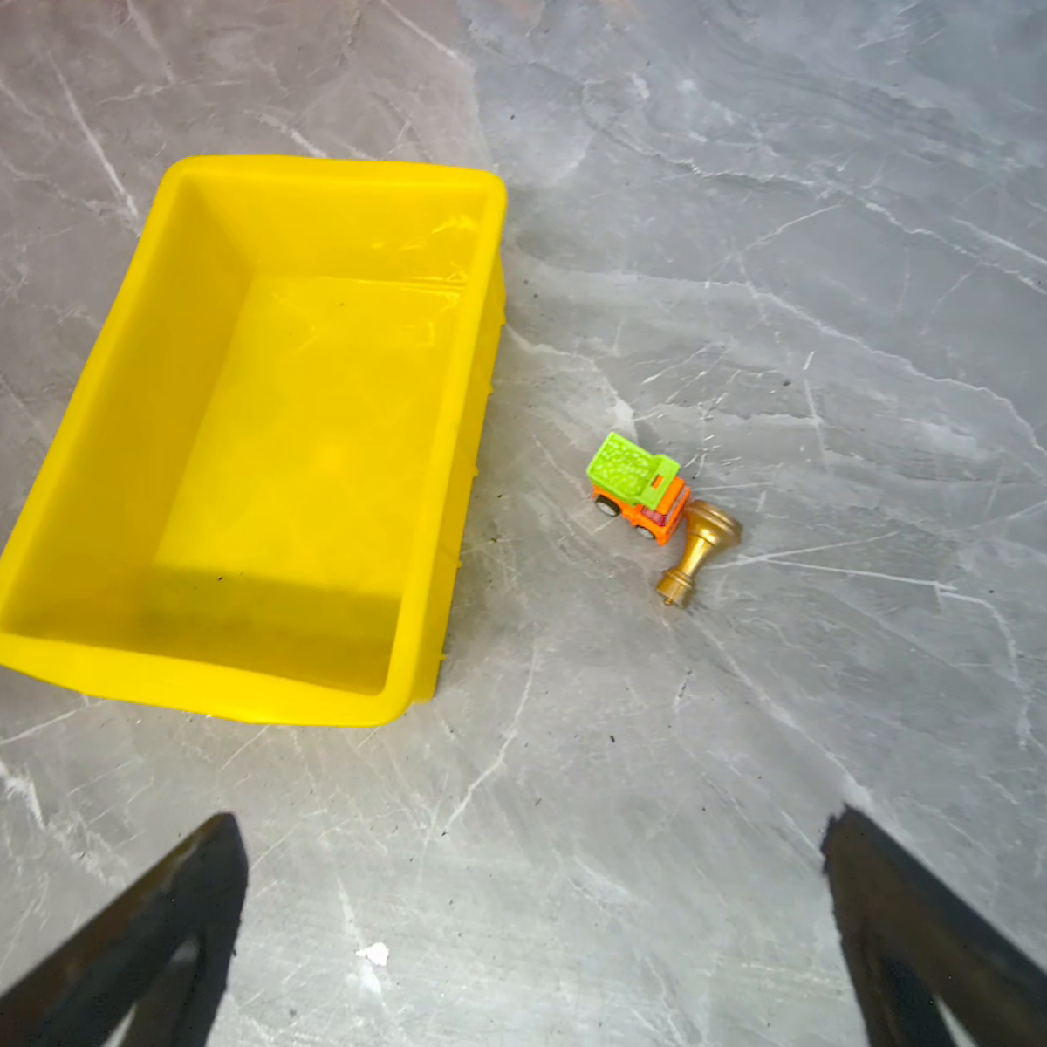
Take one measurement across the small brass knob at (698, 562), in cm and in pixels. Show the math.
Physical size ≈ 4.5 cm
Edge pixels: (682, 606), (719, 509)
Size in pixels = √((719 - 682)² + (606 - 509)²) = 104 px
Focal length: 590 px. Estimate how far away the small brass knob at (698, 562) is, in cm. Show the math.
Depth = focal length × physical size / size in pixels = 590 × 4.5 / 104 = 25.5 cm
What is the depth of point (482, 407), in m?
0.30
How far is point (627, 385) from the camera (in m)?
0.33
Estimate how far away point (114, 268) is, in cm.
38.6
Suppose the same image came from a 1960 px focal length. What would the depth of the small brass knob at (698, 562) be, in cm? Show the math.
Depth = focal length × physical size / size in pixels = 1960 × 4.5 / 104 = 84.8 cm
